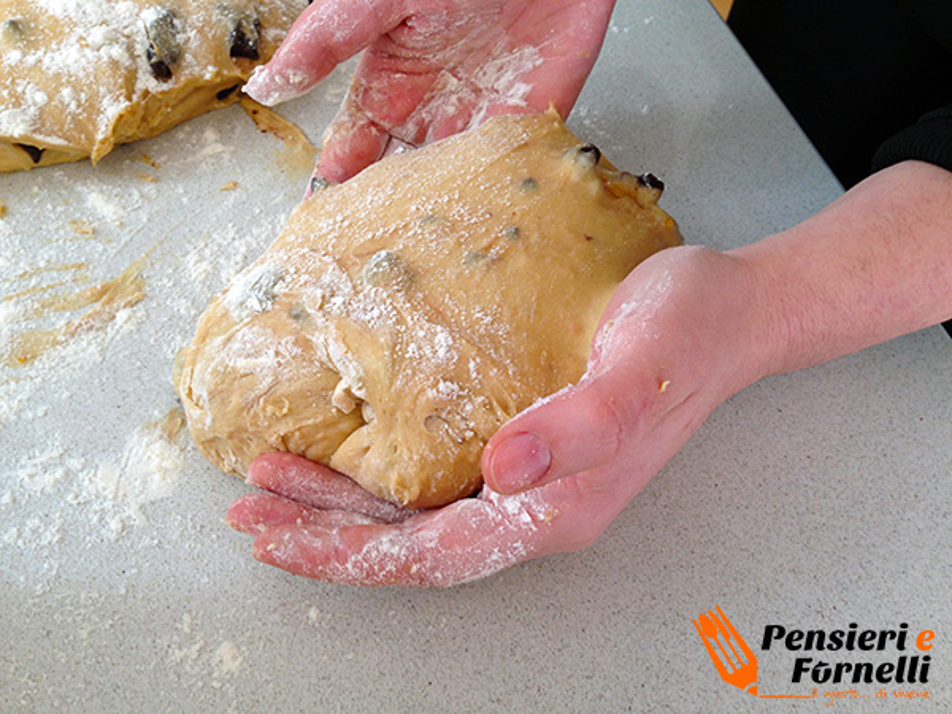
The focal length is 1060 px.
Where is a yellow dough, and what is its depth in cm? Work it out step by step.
Pixel: (419, 308)
Opposite edges: (195, 441), (648, 175)
Size in pixels = √((648 − 195)² + (441 − 175)²) = 525 px
Physical size ≈ 18.9 cm
Depth = focal length × physical size / size in pixels = 1060 × 18.9 / 525 = 38.2 cm
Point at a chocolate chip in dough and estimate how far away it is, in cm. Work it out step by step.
Pixel: (162, 42)
Opposite edges: (159, 10), (164, 80)
Size in pixels = √((164 − 159)² + (80 − 10)²) = 70 px
Physical size ≈ 3.2 cm
Depth = focal length × physical size / size in pixels = 1060 × 3.2 / 70 = 48.5 cm
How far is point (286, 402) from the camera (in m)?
0.378
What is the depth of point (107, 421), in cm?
42.8
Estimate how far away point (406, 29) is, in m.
0.446
